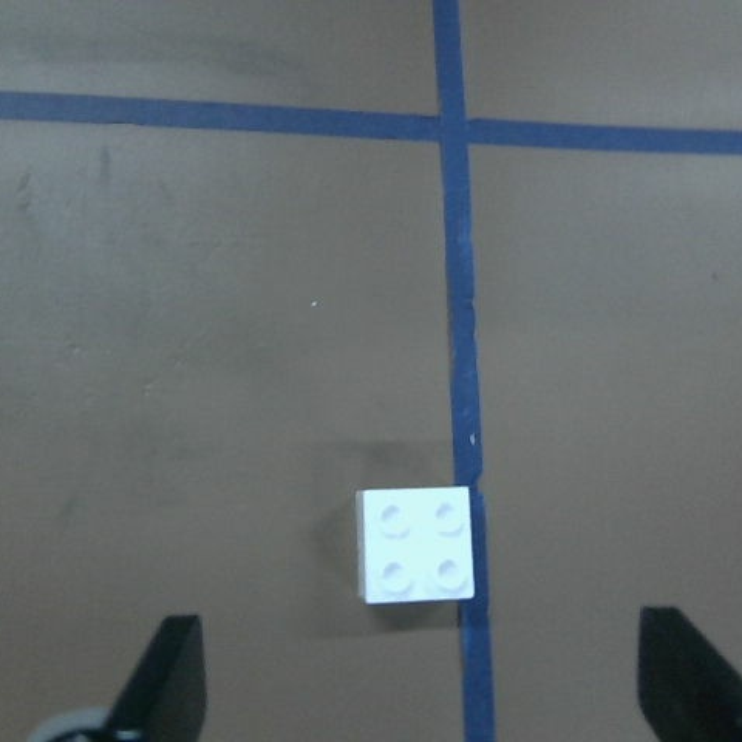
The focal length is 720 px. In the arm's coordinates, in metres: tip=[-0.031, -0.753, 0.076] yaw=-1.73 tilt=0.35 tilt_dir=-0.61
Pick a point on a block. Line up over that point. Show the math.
Block: at (413, 532)
Where the gripper would land: (379, 605)
Offset right in the picture: about 0.011 m
Offset up in the picture: about 0.021 m
Picture right, in the arm's axes = (cos(yaw), sin(yaw)) = (cos(-1.73), sin(-1.73)) = (-0.159, -0.987)
Picture up, in the arm's axes = (-sin(yaw), cos(yaw)) = (0.987, -0.159)
Move = offset right * picture right + offset up * picture up = 0.011 * (-0.159, -0.987) + 0.021 * (0.987, -0.159) = (0.019, -0.014) m
Goal = tip + move = (-0.031, -0.753) + (0.019, -0.014) = (-0.012, -0.767) m
Distance to move = sqrt(0.019^2 + (-0.014)^2) = 0.024 m
Lined up already (within 0.02 m)? 0.024 >= 0.02, so no
